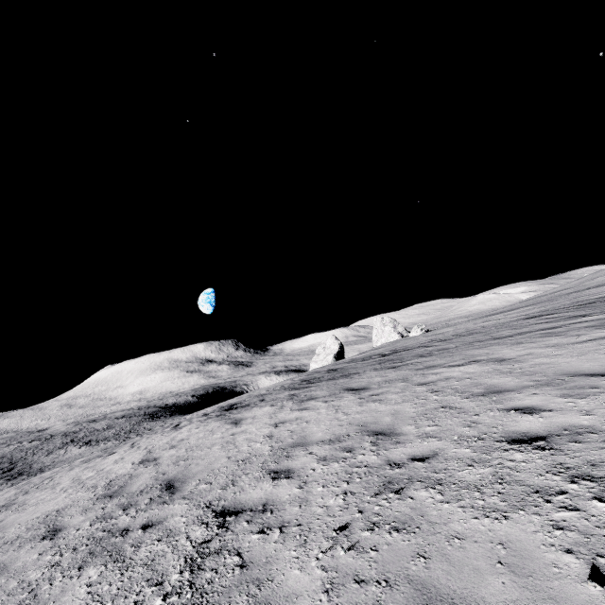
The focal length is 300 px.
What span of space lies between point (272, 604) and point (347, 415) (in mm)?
4886

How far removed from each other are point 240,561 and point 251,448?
372 cm

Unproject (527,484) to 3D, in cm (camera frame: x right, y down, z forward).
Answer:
(234, 189, 315)

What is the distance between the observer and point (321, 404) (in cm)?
909

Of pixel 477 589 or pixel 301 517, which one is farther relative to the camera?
pixel 301 517

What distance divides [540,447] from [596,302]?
15.9m

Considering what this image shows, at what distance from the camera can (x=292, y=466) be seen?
17.1 feet

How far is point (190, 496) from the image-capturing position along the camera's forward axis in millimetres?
5109

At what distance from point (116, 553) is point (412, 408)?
543cm

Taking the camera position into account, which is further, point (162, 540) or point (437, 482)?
point (162, 540)

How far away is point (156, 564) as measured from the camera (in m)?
3.47

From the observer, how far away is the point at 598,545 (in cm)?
227

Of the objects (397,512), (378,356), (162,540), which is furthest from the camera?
(378,356)

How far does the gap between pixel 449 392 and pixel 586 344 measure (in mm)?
3972

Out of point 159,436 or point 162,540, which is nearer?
point 162,540

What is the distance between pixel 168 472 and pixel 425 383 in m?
6.66

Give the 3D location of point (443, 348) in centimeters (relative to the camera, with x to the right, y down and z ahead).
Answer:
(640, 208, 1370)

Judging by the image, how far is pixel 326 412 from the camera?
26.2ft

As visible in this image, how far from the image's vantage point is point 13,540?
5395mm

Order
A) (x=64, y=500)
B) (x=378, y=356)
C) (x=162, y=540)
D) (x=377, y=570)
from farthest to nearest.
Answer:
(x=378, y=356) → (x=64, y=500) → (x=162, y=540) → (x=377, y=570)

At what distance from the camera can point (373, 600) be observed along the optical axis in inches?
90.9

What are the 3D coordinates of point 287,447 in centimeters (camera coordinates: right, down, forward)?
(-30, 297, 620)

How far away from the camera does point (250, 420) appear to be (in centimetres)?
974
